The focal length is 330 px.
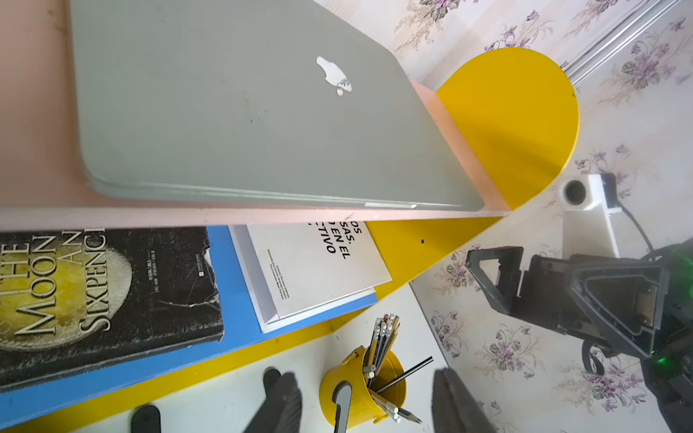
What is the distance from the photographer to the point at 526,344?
786mm

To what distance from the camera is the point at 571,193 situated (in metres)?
0.304

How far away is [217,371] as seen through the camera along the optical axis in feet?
1.636

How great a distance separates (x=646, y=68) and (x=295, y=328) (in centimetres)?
80.5

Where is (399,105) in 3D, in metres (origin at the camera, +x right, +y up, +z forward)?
(0.051, 0.099, 0.305)

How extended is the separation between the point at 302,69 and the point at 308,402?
1.668ft

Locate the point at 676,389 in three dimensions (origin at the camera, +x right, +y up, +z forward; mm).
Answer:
(296, -145, 284)

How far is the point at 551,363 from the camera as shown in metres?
0.750

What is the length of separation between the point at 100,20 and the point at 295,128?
8.8 cm

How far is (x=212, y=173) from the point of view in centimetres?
13.0

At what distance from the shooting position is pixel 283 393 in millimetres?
87

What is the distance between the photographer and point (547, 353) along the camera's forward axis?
755 mm

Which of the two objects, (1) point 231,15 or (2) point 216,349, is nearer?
(1) point 231,15

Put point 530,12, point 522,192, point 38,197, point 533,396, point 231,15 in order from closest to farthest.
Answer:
point 38,197, point 231,15, point 522,192, point 530,12, point 533,396

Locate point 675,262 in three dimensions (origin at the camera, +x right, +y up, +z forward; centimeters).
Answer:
(30.5, -4.0, 28.7)

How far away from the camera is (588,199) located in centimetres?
28.8

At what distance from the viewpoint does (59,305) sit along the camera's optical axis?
0.301 meters

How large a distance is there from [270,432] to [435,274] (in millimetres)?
920

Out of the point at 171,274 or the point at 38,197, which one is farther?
the point at 171,274

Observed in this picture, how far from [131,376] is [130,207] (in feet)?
0.900

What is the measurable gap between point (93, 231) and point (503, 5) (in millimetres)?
586

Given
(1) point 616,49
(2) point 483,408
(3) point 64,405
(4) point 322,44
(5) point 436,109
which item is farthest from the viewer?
(2) point 483,408

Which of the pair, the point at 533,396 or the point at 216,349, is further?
the point at 533,396
